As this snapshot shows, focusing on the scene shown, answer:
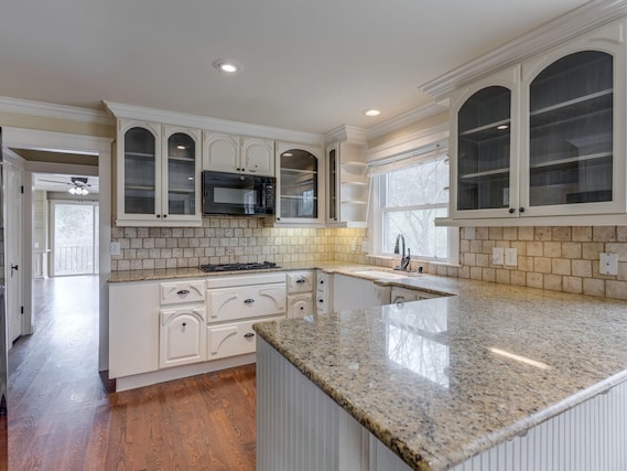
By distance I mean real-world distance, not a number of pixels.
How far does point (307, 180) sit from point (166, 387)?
2309 mm

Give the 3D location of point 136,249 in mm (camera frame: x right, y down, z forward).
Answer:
(-1598, 129, 3191)

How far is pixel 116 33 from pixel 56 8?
0.25 m

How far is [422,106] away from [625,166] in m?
1.60

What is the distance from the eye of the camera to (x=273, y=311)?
10.7ft

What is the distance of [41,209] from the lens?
329 inches

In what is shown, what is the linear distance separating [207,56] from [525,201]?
1952 mm

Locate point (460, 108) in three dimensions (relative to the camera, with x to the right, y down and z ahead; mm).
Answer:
(934, -806, 2214)

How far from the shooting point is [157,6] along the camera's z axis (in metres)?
1.61

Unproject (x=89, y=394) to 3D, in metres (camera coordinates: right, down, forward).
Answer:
(-1.70, 1.21, 2.69)

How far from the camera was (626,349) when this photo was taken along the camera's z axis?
1014mm

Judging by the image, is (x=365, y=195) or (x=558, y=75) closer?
(x=558, y=75)

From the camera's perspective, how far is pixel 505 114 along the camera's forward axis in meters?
1.95

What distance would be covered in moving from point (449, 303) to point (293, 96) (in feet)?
6.17

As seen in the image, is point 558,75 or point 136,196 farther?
point 136,196

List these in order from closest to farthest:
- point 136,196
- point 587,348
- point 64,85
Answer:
point 587,348, point 64,85, point 136,196

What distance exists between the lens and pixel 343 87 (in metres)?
2.49

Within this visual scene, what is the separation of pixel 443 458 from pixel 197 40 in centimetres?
210

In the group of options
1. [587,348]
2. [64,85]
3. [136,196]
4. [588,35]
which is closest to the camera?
[587,348]

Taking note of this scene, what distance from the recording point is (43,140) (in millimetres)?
2875

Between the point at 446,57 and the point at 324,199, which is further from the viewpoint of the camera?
the point at 324,199

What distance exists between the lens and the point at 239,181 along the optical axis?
3333 mm

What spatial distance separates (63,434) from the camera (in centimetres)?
216
